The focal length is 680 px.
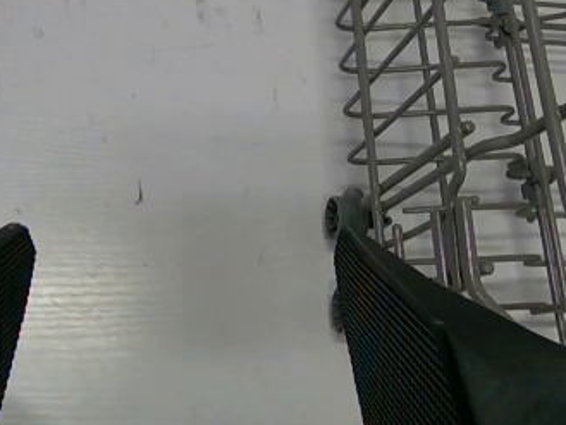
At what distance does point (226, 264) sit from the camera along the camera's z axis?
1.284 feet

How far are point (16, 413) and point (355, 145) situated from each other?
25.1 centimetres

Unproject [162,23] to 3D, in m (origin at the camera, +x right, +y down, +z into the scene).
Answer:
(-0.078, -0.122, 0.422)

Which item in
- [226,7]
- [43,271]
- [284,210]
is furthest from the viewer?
[226,7]

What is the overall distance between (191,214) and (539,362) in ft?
1.063

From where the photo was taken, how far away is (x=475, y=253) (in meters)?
0.262

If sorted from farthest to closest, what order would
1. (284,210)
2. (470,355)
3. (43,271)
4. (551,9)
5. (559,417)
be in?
1. (551,9)
2. (284,210)
3. (43,271)
4. (470,355)
5. (559,417)

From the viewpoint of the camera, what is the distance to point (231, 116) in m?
0.417

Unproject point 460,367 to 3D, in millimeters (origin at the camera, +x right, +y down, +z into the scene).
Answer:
(20, 18, 82)

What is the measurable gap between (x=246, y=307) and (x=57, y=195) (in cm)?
12.6

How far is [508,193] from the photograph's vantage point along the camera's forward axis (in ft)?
1.450

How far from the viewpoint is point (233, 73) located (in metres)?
0.425

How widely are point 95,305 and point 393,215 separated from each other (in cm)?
18.4

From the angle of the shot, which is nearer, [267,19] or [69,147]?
[69,147]

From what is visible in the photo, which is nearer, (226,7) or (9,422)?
(9,422)

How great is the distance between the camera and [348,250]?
5.80 inches

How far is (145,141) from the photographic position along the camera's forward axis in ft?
1.308

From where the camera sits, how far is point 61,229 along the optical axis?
14.69 inches

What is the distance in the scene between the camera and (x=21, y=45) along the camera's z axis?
15.56 inches

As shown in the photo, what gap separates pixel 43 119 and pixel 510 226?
29.3cm

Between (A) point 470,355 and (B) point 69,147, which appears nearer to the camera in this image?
(A) point 470,355

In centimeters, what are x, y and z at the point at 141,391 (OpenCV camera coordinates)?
(-7.6, 9.5, 36.2)

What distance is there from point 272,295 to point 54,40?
8.10 inches
